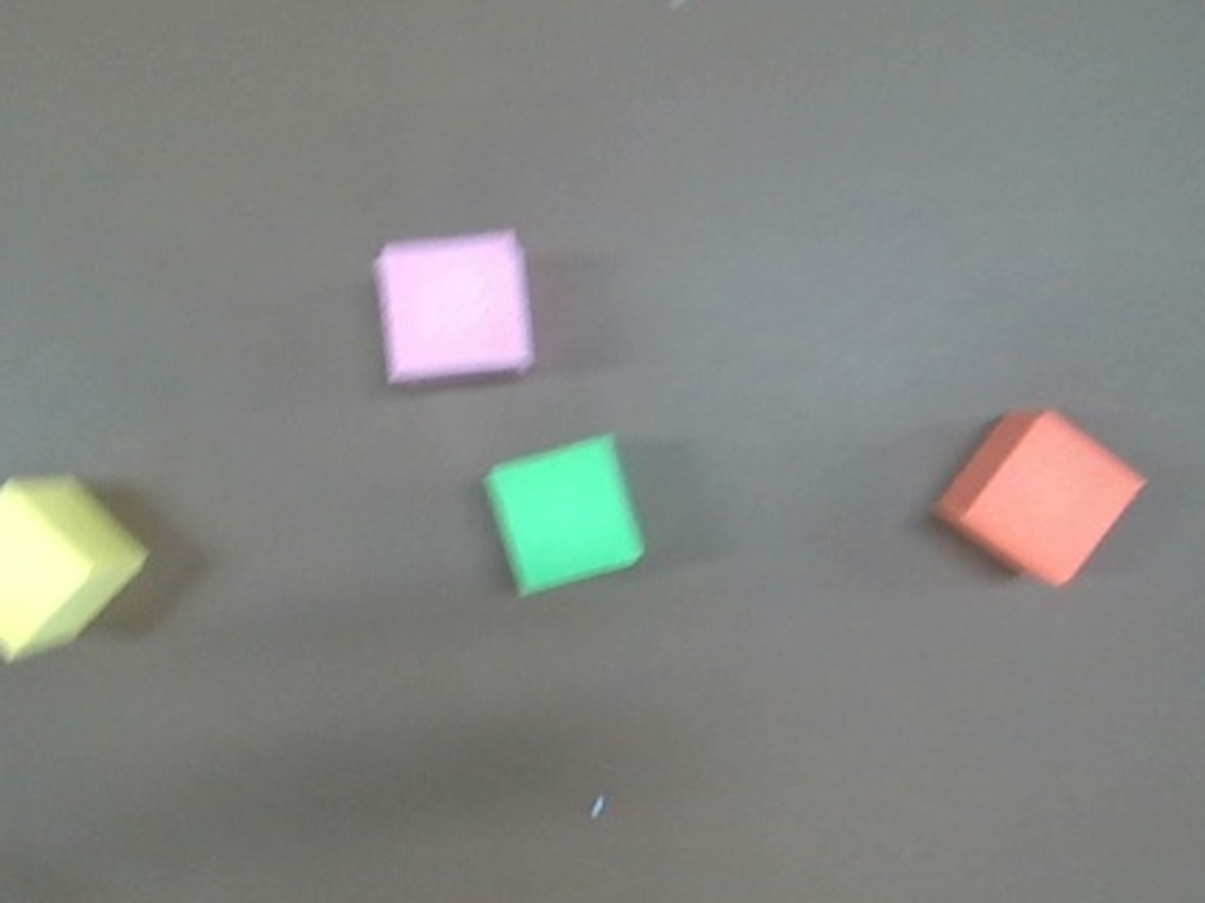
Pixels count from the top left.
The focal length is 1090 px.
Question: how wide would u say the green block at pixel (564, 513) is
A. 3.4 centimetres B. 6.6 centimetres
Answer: B

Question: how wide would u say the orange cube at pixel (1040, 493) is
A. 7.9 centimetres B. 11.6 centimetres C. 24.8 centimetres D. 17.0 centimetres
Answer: A

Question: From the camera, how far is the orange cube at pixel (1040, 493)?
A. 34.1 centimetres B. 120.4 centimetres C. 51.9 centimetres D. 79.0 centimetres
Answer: C

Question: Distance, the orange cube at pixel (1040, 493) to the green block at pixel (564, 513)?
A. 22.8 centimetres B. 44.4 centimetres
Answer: A

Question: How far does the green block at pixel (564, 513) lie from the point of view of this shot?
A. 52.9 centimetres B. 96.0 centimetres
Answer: A

